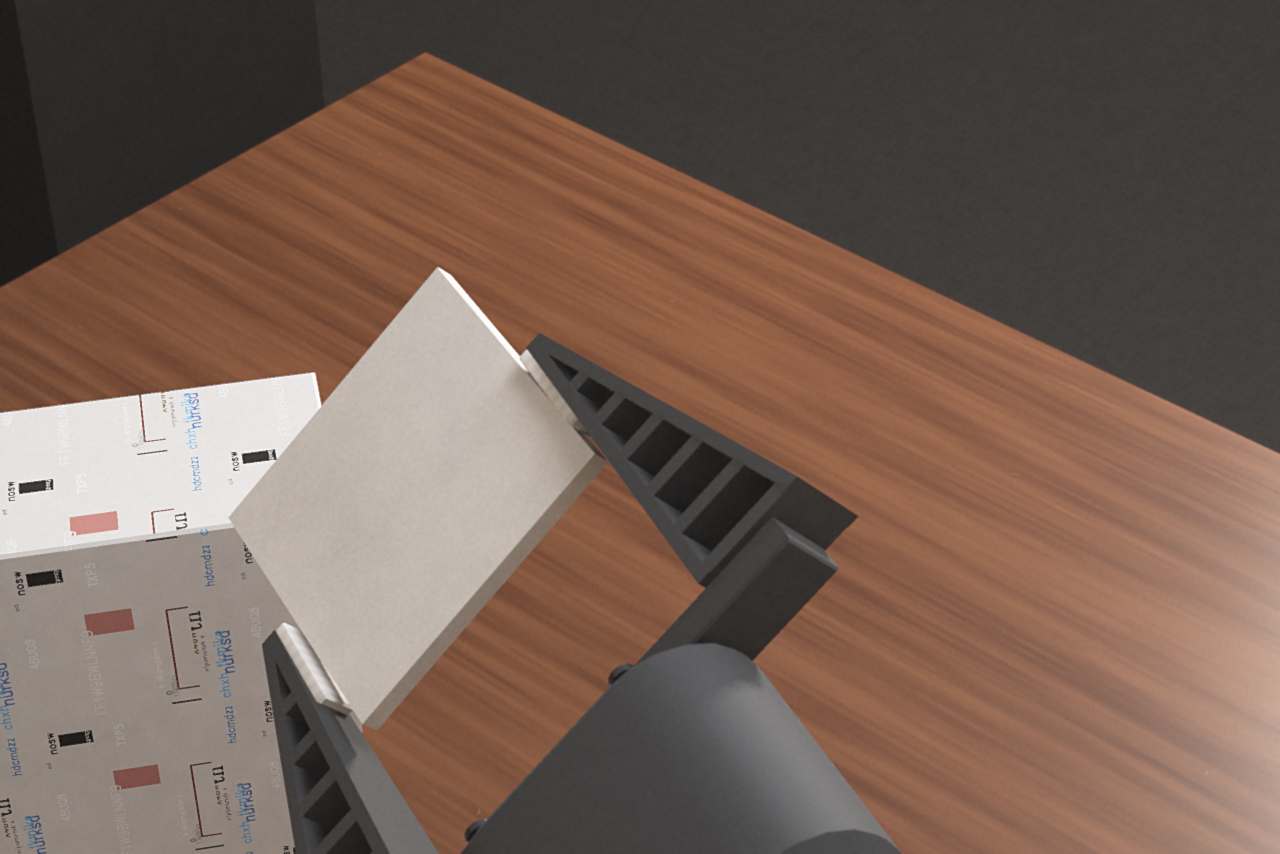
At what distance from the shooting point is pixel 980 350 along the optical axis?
3.231 feet

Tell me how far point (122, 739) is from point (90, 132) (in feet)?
5.073

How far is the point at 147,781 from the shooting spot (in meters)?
0.631

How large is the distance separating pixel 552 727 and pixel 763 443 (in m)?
0.161

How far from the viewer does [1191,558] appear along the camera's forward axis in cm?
89.2

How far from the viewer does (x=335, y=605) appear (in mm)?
464

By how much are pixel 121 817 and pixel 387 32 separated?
87.64 inches

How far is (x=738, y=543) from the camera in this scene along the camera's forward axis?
0.404m

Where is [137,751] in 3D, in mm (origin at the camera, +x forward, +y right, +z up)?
(625, -121, -78)

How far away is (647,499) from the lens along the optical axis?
420mm

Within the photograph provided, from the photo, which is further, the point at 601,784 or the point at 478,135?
the point at 478,135

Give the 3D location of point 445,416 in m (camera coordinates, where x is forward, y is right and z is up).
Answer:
(0.465, -0.035, 0.002)

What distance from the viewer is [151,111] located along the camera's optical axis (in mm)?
2144

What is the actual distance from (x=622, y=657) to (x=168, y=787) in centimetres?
24.7

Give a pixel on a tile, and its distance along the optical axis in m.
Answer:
[413,496], 0.462 m

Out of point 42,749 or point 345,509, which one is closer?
point 345,509

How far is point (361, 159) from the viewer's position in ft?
3.573

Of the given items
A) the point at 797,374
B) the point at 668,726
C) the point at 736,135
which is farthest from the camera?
the point at 736,135
